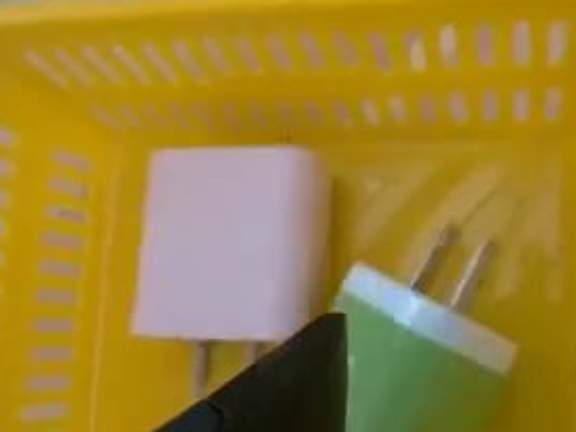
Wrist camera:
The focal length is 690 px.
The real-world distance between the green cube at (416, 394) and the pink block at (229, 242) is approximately 53 mm.
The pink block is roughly 42 mm across.
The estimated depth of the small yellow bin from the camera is 169 mm.
